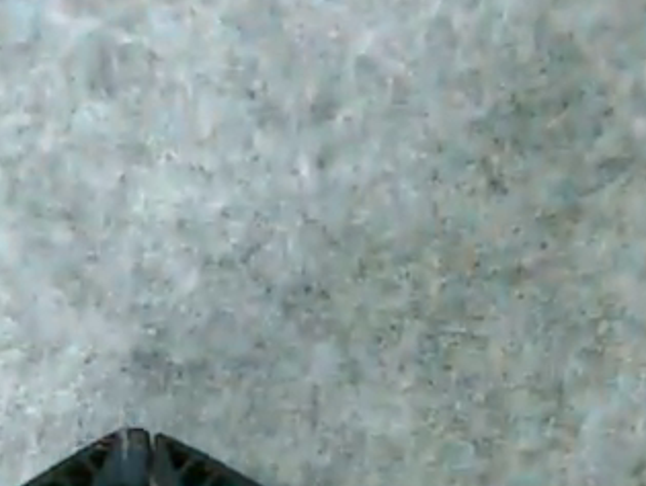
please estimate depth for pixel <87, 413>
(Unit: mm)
128 mm
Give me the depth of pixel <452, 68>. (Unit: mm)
139 mm
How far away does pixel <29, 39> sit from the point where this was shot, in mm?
132 mm
